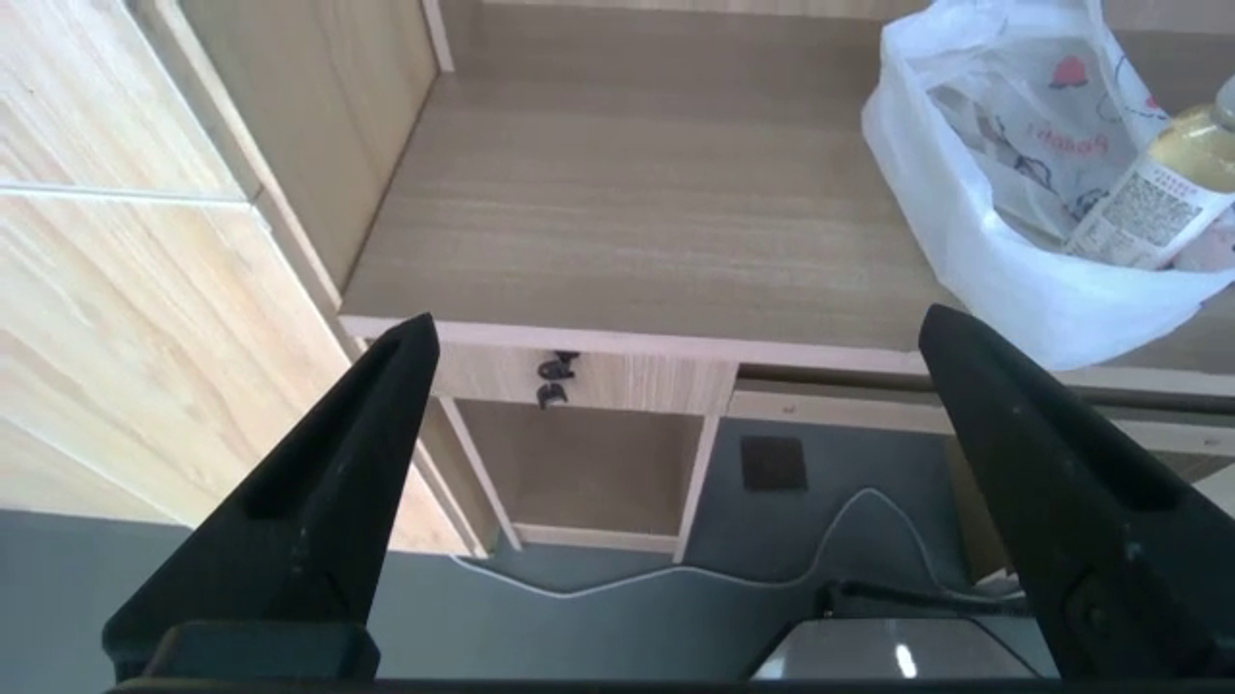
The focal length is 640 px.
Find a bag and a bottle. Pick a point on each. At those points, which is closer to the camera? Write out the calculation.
Bag: pixel (1014, 66), depth ~ 53.3 cm
Bottle: pixel (1172, 191), depth ~ 38.6 cm
Depths: 38.6 < 53.3
Closer to the camera: bottle
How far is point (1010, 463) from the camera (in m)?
0.101
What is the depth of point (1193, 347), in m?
0.450
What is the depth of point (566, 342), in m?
0.451
